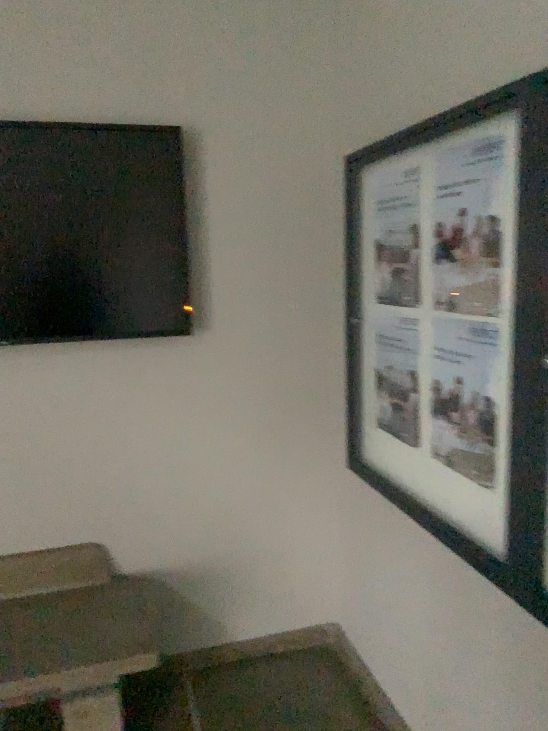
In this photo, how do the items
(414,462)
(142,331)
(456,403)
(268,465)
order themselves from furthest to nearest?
1. (268,465)
2. (142,331)
3. (414,462)
4. (456,403)

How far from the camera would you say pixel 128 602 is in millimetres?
2137

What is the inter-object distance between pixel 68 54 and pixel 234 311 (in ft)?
3.44

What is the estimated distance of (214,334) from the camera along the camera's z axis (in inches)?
92.5

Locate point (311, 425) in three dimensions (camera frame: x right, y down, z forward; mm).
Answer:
(158, 281, 2516)

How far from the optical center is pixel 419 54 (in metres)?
1.71

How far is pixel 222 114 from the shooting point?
2232 millimetres

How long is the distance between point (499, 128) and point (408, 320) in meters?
0.65

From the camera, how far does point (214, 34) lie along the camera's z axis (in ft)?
7.15

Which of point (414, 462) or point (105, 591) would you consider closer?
point (414, 462)

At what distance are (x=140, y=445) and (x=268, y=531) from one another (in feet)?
2.15

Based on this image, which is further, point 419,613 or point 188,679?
point 188,679

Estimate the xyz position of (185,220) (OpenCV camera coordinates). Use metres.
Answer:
(-0.32, -0.50, 2.21)

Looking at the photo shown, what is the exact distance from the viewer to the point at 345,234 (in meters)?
2.35

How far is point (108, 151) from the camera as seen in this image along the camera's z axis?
207cm

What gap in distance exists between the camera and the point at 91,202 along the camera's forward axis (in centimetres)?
207

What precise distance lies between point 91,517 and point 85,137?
138 cm

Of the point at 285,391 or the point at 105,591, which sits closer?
the point at 105,591

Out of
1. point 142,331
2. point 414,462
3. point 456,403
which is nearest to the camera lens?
point 456,403

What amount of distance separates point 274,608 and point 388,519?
813mm

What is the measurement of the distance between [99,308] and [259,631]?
152 cm

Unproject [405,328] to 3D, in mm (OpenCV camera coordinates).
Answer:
(412, -90, 1891)

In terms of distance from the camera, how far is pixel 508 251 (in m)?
1.36
